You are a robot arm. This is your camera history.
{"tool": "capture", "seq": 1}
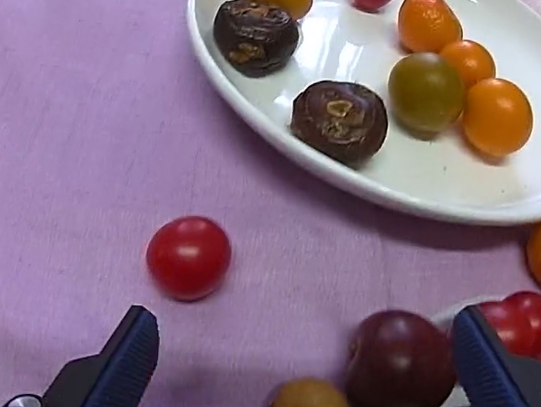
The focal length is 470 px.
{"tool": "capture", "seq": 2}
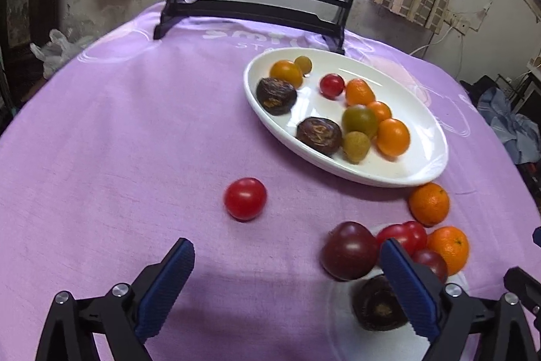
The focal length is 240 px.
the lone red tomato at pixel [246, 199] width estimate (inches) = 1.2
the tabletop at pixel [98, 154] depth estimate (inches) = 6.3
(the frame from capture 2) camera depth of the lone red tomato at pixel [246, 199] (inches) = 6.1
